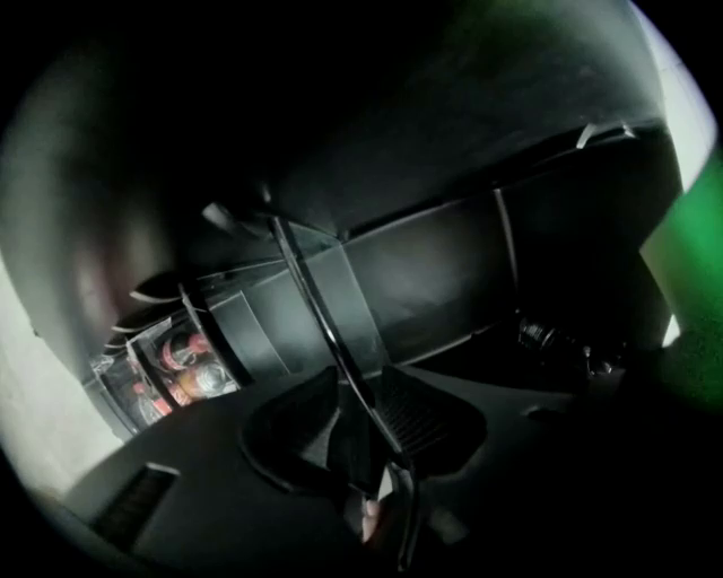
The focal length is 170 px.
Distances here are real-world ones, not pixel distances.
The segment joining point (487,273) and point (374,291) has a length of 225 mm.
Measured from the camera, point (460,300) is 304 mm away.
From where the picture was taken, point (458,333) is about 322 mm away.
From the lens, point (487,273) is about 290 mm away.
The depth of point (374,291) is 301 mm.
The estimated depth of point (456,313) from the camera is 311 mm.
